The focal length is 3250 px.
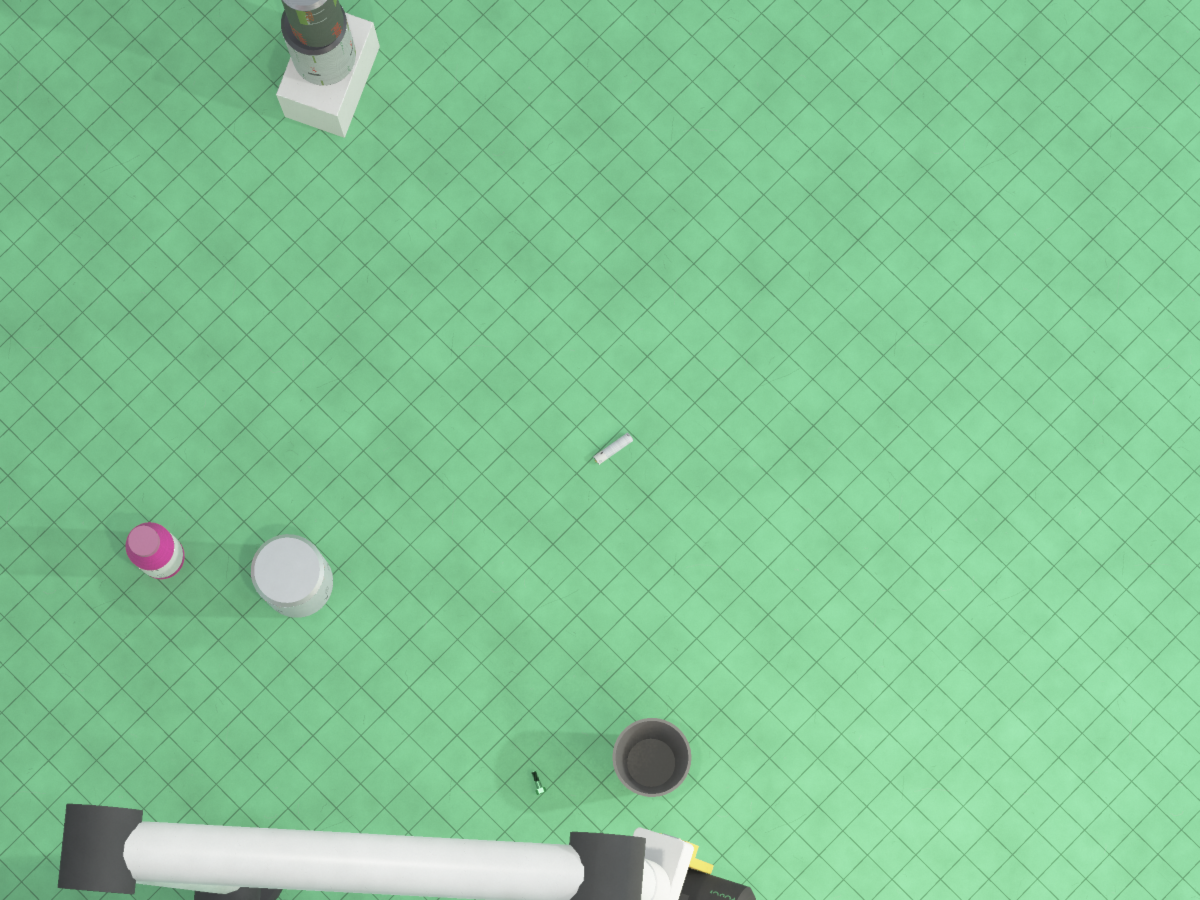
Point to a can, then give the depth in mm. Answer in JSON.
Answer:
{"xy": [292, 575], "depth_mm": 3261}

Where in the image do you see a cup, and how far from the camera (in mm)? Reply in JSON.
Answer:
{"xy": [651, 757], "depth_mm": 3336}

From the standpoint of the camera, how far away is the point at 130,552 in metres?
3.27

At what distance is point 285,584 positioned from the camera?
326.0 centimetres

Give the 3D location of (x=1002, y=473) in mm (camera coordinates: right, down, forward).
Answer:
(419, 24, 3383)

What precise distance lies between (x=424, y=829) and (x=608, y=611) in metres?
0.29

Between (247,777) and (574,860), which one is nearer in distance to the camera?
(574,860)

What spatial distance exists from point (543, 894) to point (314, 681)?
2.233ft

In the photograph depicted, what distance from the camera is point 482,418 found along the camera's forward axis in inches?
133.69

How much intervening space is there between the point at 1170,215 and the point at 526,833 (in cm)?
93.6

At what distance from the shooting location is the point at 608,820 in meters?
3.33

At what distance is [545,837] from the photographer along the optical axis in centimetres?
332.8

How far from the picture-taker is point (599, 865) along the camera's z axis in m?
2.73

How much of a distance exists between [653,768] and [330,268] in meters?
0.62

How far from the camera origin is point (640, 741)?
10.954 ft

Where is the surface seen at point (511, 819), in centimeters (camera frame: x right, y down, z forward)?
(-9.1, 37.9, 333.1)

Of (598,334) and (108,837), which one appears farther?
(598,334)

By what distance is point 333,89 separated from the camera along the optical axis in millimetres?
3357
